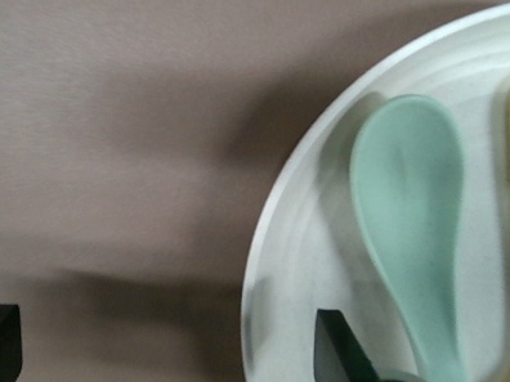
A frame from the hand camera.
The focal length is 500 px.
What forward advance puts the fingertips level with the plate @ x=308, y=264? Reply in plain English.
In the gripper's forward direction, the gap from the tips to the plate @ x=308, y=264 measures 0.9 centimetres.

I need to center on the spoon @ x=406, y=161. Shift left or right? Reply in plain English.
Relative to the end effector, the spoon @ x=406, y=161 falls on the right.

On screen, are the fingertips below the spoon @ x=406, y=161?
Yes.

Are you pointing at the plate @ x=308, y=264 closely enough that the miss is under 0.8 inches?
no

